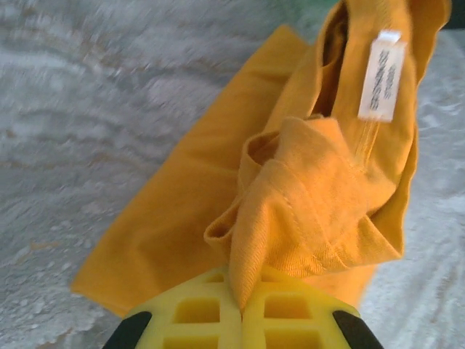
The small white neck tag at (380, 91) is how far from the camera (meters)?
0.144 m
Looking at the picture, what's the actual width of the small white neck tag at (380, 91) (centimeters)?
1.7 cm
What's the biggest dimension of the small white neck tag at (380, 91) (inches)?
1.9 in
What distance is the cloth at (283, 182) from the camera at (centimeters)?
7.5 cm
